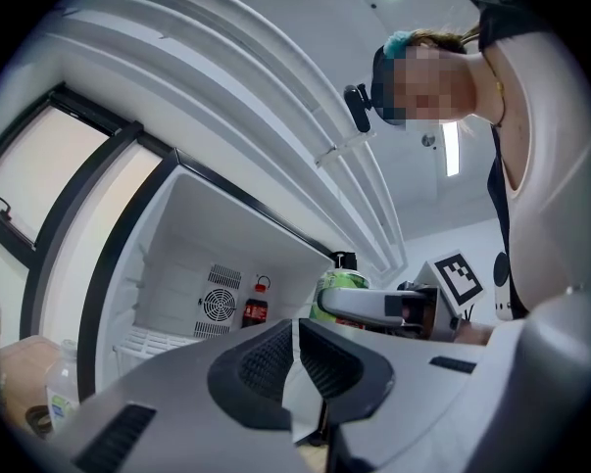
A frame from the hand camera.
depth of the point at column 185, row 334 24.1 cm
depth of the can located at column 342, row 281 15.1 cm
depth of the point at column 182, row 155 15.7 cm
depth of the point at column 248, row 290 38.8 cm
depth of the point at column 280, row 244 29.9 cm
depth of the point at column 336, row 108 62.5 cm
